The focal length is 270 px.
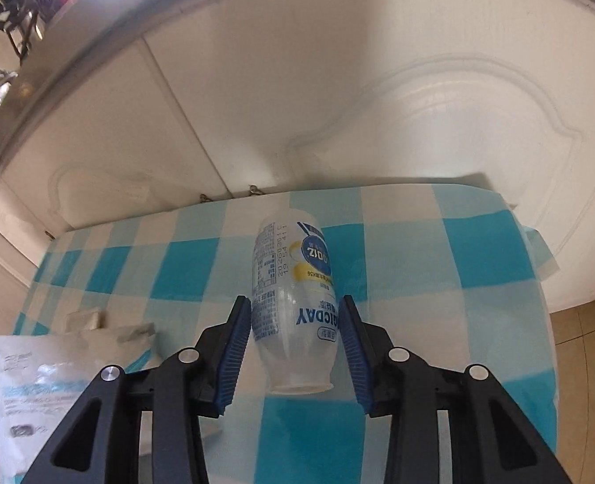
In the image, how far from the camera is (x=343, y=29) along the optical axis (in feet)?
0.384

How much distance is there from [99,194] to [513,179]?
42.6cm

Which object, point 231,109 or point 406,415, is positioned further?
point 231,109

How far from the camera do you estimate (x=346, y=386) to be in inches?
4.80

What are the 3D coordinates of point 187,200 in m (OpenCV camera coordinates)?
(-0.108, -0.040, 0.249)

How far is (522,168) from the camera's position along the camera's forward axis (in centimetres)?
16.7

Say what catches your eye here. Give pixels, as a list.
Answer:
- clear bottle (292,279)

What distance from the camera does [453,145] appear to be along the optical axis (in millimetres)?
169

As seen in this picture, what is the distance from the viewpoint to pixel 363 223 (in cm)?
17.7

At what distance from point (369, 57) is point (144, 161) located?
20.3 cm

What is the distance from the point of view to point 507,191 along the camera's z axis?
18.9 cm

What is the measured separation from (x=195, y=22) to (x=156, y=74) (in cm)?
4.9

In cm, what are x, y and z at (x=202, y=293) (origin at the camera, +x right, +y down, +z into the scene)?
(-6.6, 3.6, 18.0)

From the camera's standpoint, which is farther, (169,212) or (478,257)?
(169,212)

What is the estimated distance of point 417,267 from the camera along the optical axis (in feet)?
0.486

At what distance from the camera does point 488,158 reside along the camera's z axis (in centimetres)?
16.9

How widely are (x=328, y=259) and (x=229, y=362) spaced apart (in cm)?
7.1

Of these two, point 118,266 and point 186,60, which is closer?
point 186,60
